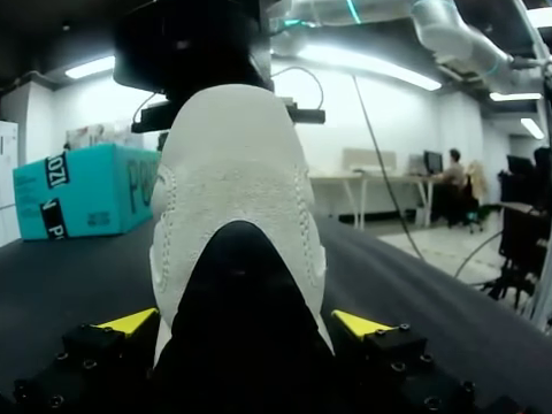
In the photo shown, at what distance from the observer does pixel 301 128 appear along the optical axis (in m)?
3.200

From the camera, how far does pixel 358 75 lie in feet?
10.860

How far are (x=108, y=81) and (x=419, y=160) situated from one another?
5.075 m

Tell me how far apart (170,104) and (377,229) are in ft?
11.207

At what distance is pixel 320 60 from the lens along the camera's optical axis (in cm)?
315.4

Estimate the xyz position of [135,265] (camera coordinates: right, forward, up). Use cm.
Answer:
(-15.1, 22.5, -6.1)

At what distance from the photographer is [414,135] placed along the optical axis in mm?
3648

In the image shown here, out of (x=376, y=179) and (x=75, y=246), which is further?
(x=376, y=179)

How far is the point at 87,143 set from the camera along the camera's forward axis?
2.523m

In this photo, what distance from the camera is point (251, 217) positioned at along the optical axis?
82 millimetres

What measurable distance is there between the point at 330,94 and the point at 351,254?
3.523 m

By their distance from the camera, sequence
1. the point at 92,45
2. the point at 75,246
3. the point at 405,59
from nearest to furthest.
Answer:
the point at 75,246 → the point at 92,45 → the point at 405,59

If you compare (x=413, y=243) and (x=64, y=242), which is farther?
(x=413, y=243)

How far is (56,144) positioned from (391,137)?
5170mm

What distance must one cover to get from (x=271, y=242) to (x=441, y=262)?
2640 mm

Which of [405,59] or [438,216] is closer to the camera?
[405,59]

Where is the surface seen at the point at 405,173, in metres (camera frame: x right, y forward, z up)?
(2.181, 3.649, 0.595)

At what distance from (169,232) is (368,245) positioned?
0.249 meters

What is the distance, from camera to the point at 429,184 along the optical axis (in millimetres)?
3433

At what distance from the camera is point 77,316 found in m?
0.119

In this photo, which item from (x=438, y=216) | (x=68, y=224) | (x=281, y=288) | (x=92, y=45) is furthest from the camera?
(x=438, y=216)

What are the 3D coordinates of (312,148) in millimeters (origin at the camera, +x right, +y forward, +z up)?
(508, 3267, 799)

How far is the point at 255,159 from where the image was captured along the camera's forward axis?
0.289 ft
